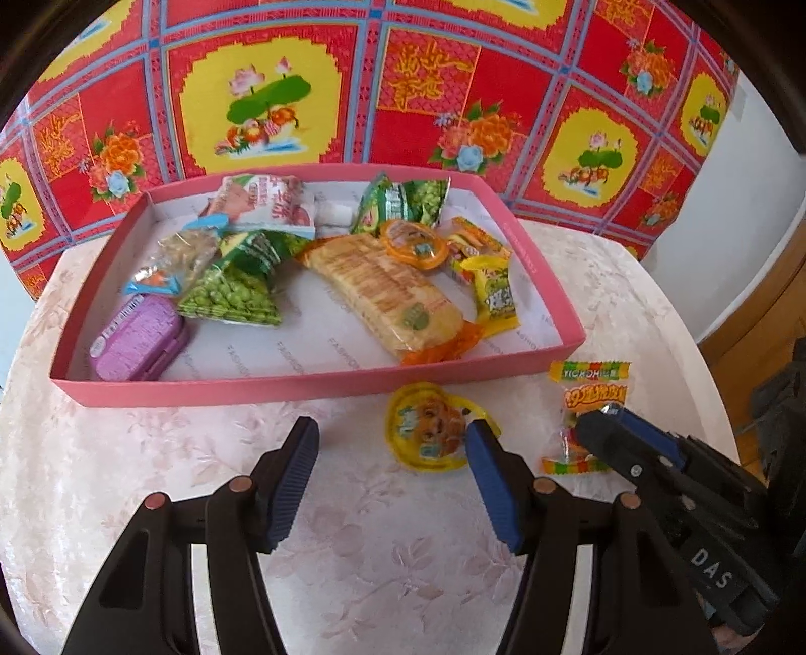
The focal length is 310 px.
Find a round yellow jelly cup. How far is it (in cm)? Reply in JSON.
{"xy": [428, 429], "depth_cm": 12.0}
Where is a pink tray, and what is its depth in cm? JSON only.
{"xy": [313, 386], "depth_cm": 11.7}
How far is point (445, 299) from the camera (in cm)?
15.4
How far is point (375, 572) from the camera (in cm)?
9.9
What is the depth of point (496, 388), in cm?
15.2
